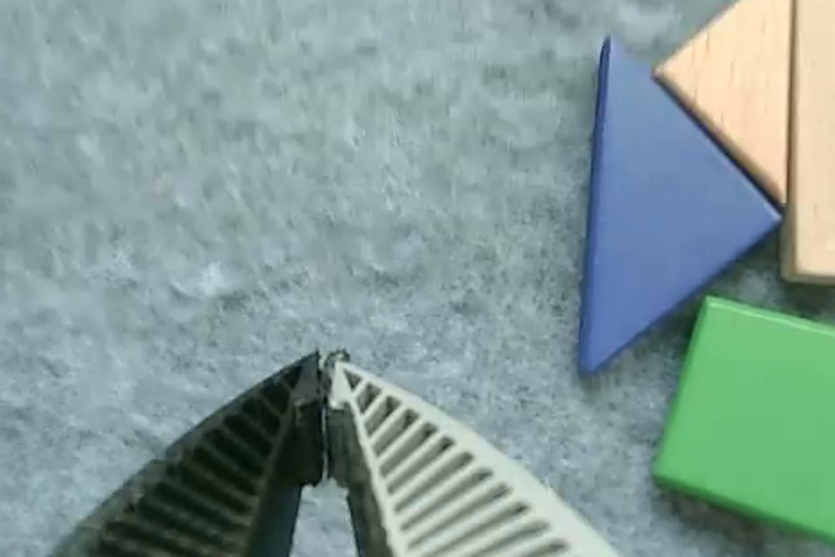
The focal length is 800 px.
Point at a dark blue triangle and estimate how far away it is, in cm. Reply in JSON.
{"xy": [675, 207], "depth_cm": 14.9}
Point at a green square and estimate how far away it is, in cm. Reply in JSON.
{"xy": [786, 433], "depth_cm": 13.7}
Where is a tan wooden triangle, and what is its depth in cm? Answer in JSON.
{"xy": [730, 73], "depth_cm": 15.2}
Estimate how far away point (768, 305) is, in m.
0.154
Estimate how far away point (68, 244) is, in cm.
17.5
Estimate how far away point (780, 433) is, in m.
0.137
